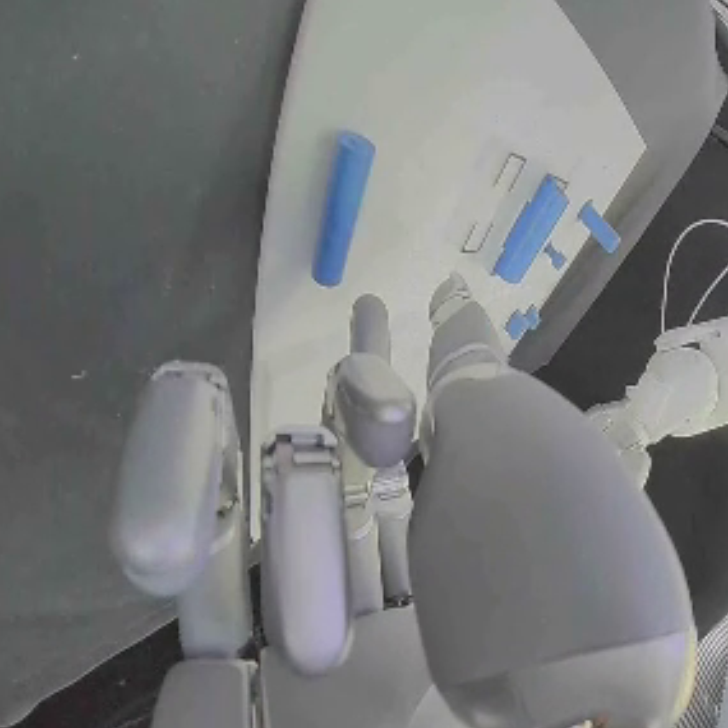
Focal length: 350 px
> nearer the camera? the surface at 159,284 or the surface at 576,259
surface at 159,284
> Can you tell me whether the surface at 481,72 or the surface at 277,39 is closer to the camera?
surface at 277,39
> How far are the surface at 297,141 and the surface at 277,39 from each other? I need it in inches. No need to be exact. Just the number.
1
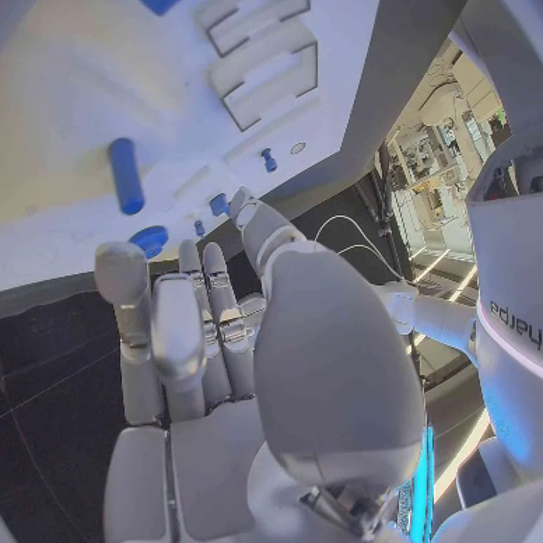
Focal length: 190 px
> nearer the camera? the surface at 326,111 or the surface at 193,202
surface at 326,111
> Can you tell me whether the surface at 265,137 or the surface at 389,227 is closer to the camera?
surface at 265,137
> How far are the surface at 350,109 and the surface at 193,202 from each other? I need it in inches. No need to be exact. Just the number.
9
